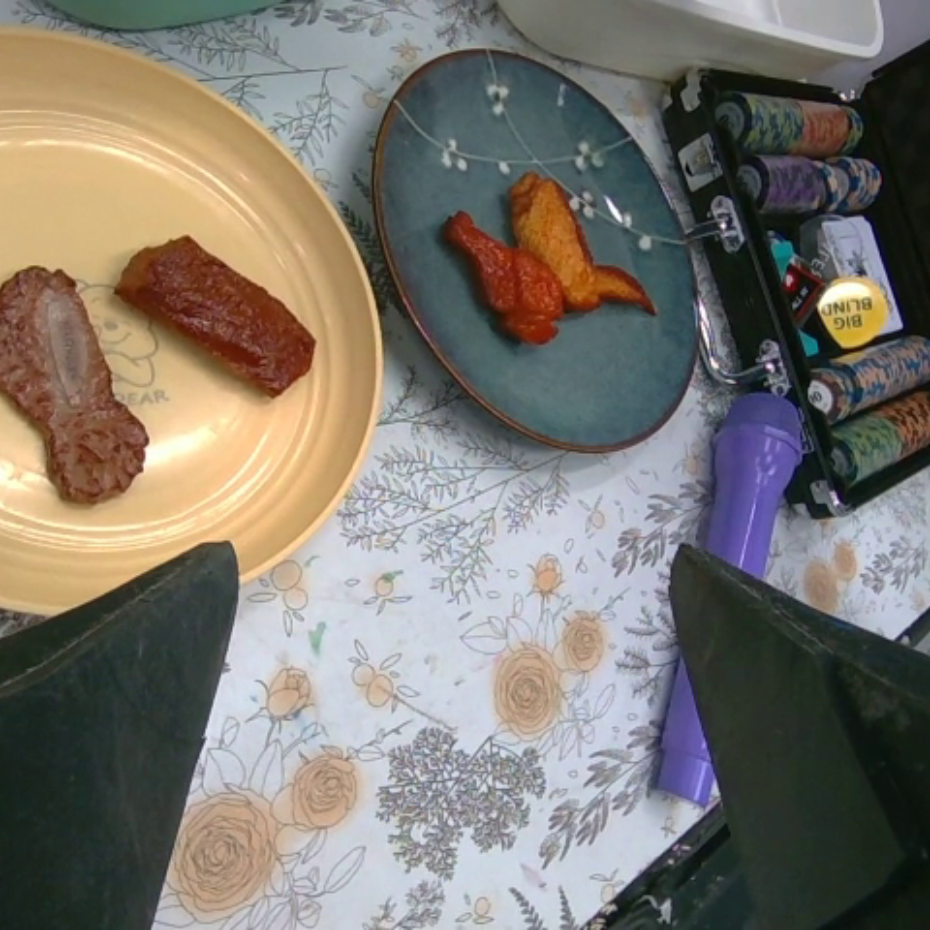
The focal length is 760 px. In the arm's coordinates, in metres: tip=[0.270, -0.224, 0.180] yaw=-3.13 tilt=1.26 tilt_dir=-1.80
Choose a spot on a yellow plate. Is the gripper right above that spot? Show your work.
Yellow plate: pixel (18, 146)
Spot straight below the gripper: (201, 627)
Gap right in the picture ≈ -0.085 m
Gap up in the picture ≈ 0.157 m
Picture right, in the arm's axes = (cos(yaw), sin(yaw)) = (cos(-3.13), sin(-3.13)) = (-1.000, -0.012)
Picture up, in the arm's axes = (-sin(yaw), cos(yaw)) = (0.012, -1.000)
Move = gap right * picture right + gap up * picture up = -0.085 * (-1.000, -0.012) + 0.157 * (0.012, -1.000) = (0.087, -0.156) m
New position = tip + move = (0.270, -0.224) + (0.087, -0.156) = (0.357, -0.380) m
Length of the move = sqrt(0.087^2 + (-0.156)^2) = 0.179 m
Lined up (within 0.02 m)? 0.179 >= 0.02, so no
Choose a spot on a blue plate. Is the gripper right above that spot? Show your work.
Blue plate: pixel (479, 121)
Spot straight below the gripper: (201, 627)
Gap right in the picture ≈ 0.104 m
Gap up in the picture ≈ 0.256 m
Picture right, in the arm's axes = (cos(yaw), sin(yaw)) = (cos(-3.13), sin(-3.13)) = (-1.000, -0.012)
Picture up, in the arm's axes = (-sin(yaw), cos(yaw)) = (0.012, -1.000)
Move = gap right * picture right + gap up * picture up = 0.104 * (-1.000, -0.012) + 0.256 * (0.012, -1.000) = (-0.101, -0.257) m
New position = tip + move = (0.270, -0.224) + (-0.101, -0.257) = (0.169, -0.481) m
Length of the move = sqrt((-0.101)^2 + (-0.257)^2) = 0.276 m
Lined up (within 0.02 m)? 0.276 >= 0.02, so no
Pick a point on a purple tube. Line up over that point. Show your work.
Purple tube: pixel (758, 450)
Spot straight below the gripper: (201, 627)
Gap right in the picture ≈ 0.286 m
Gap up in the picture ≈ 0.112 m
Picture right, in the arm's axes = (cos(yaw), sin(yaw)) = (cos(-3.13), sin(-3.13)) = (-1.000, -0.012)
Picture up, in the arm's axes = (-sin(yaw), cos(yaw)) = (0.012, -1.000)
Move = gap right * picture right + gap up * picture up = 0.286 * (-1.000, -0.012) + 0.112 * (0.012, -1.000) = (-0.285, -0.115) m
New position = tip + move = (0.270, -0.224) + (-0.285, -0.115) = (-0.015, -0.339) m
Length of the move = sqrt((-0.285)^2 + (-0.115)^2) = 0.307 m
Lined up to begin with (within 0.02 m)? 0.307 >= 0.02, so no
